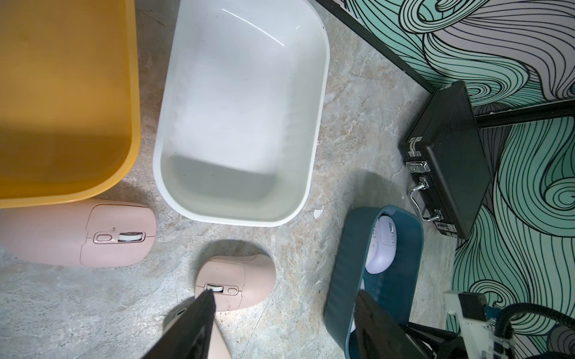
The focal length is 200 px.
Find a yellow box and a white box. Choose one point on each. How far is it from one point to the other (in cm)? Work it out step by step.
Yellow box: pixel (61, 124), depth: about 18.1 cm
White box: pixel (233, 219), depth: about 20.2 cm
Offset across the image: about 17.1 cm
Depth offset = 20.2 - 18.1 = 2.1 cm
Distance = sqrt(offset across the image^2 + depth offset^2) = sqrt(17.1^2 + 2.1^2) = 17.2 cm
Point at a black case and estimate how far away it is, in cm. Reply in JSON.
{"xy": [450, 161], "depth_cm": 42.3}
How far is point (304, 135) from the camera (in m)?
0.259
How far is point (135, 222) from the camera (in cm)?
19.3
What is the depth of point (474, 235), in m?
0.625
